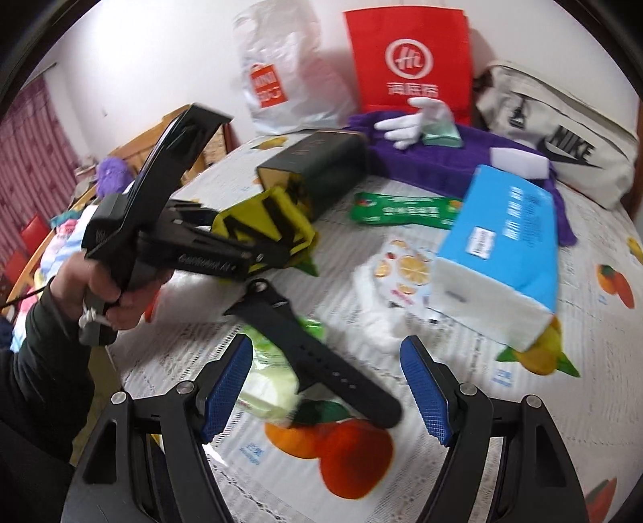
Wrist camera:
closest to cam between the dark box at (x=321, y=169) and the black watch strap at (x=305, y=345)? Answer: black watch strap
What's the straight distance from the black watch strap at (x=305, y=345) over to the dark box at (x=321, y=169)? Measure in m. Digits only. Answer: 0.173
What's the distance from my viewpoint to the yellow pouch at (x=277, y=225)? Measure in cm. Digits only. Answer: 22.6
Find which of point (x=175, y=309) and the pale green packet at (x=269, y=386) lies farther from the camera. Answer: point (x=175, y=309)
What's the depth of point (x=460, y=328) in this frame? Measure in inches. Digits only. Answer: 6.2
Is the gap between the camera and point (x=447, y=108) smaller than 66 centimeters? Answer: Yes
